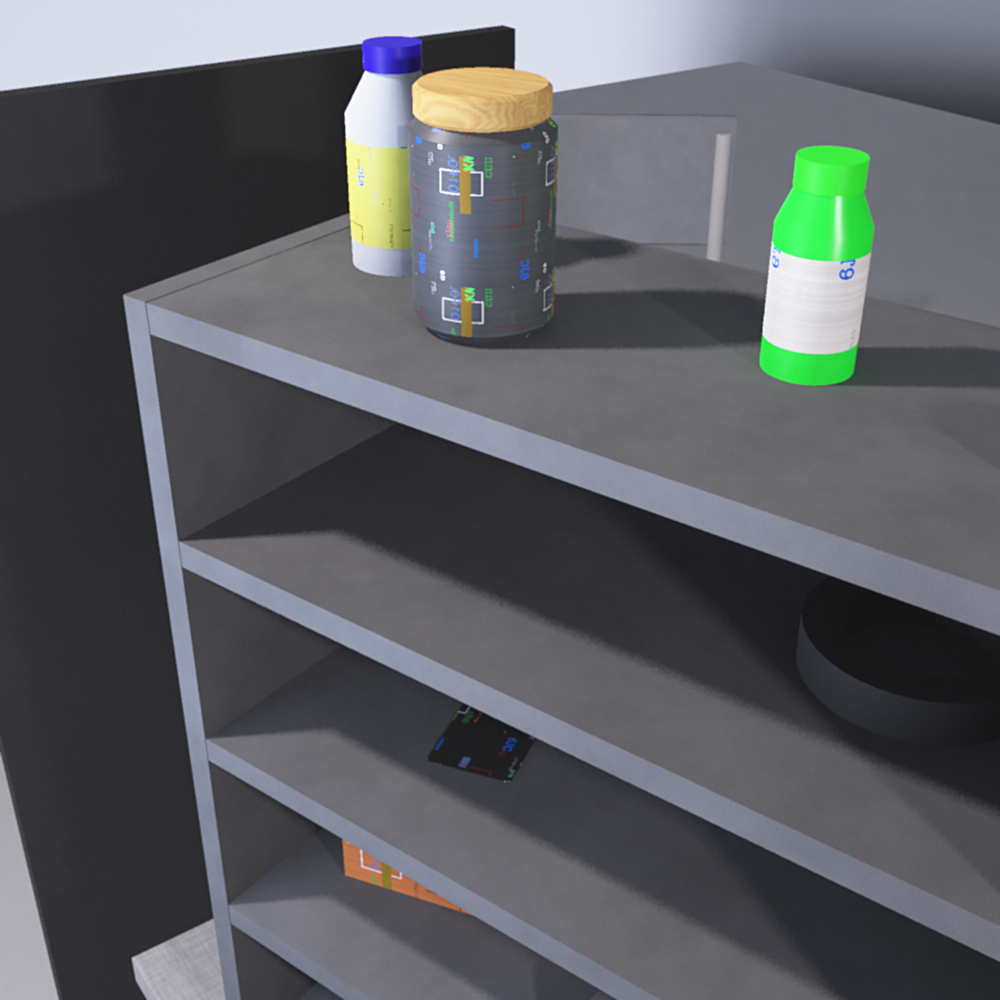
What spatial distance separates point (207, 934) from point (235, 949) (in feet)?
0.57

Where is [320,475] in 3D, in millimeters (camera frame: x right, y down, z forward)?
(-109, -15, 814)

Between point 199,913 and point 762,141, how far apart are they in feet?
15.30

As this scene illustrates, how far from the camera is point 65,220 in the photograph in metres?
1.05

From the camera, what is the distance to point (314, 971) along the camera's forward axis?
2.791 feet

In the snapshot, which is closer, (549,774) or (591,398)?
(591,398)

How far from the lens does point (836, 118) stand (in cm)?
580.1

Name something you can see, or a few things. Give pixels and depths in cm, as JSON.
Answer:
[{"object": "jar", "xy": [483, 203], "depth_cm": 59.2}]

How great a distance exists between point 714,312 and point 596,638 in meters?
0.17

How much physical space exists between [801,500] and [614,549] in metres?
0.24

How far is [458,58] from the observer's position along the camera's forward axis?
120.1 cm

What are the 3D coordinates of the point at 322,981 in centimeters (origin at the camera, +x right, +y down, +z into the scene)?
(-11.3, 30.6, 85.0)

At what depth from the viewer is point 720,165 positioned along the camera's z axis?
94.37 inches

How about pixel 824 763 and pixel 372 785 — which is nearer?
pixel 824 763

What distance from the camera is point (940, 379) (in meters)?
0.60

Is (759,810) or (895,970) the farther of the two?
(895,970)

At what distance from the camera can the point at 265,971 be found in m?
0.95

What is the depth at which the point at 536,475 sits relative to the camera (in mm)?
814
